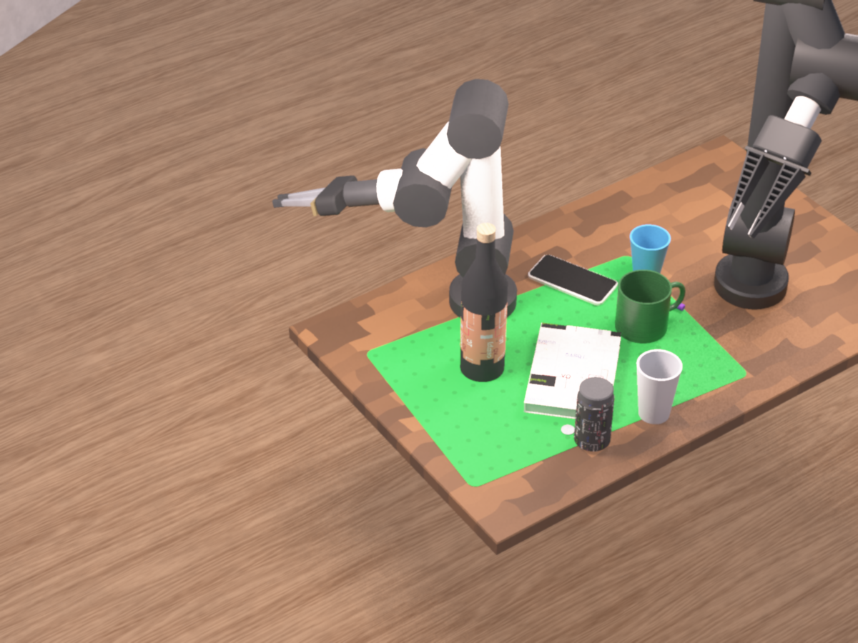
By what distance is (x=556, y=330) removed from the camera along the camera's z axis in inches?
129.36

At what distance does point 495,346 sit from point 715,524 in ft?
3.13

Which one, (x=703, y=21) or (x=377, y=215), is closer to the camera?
(x=377, y=215)

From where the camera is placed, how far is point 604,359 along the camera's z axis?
323.2 centimetres

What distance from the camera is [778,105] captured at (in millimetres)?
3071

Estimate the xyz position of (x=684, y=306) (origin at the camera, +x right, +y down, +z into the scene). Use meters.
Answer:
(0.448, -0.026, 3.357)

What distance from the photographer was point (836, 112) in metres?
5.00

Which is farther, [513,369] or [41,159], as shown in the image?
[41,159]

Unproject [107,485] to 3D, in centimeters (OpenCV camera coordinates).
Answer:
(-67.0, 34.2, 398.9)

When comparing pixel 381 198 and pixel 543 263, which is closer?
pixel 381 198

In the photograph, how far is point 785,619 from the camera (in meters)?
3.73

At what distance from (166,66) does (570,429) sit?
7.813 feet

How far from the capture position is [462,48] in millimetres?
5219

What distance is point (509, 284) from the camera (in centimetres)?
335.7

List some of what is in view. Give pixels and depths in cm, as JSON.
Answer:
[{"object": "jar", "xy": [594, 414], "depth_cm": 303.5}, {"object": "bottle", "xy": [483, 312], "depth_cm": 311.7}]

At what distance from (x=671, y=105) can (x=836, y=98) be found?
82.14 inches

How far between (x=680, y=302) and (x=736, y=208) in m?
0.40

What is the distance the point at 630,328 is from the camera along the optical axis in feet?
10.76
